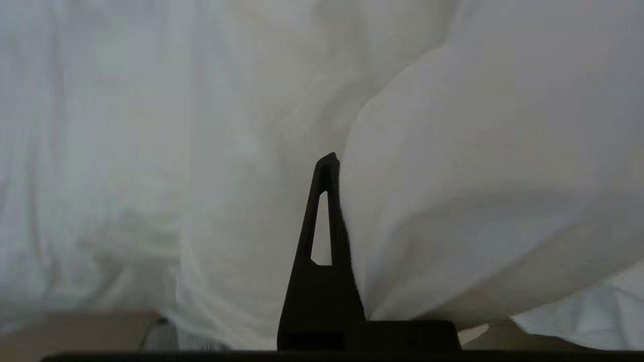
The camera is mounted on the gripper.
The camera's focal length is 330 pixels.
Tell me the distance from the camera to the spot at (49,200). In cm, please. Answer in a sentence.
Looking through the camera, the spot at (49,200) is about 33.2 centimeters away.
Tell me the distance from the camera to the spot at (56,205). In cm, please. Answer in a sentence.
Looking through the camera, the spot at (56,205) is about 33.2 centimeters away.
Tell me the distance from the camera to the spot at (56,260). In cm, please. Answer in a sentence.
Looking through the camera, the spot at (56,260) is about 35.1 centimeters away.
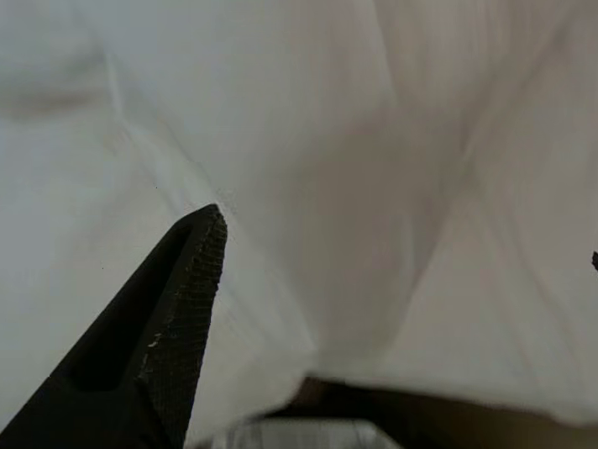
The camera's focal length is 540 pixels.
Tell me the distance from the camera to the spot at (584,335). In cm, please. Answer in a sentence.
Looking through the camera, the spot at (584,335) is about 29.9 centimeters away.
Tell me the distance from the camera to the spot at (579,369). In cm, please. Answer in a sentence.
Looking through the camera, the spot at (579,369) is about 30.4 centimeters away.
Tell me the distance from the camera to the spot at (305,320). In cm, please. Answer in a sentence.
Looking through the camera, the spot at (305,320) is about 31.8 centimeters away.
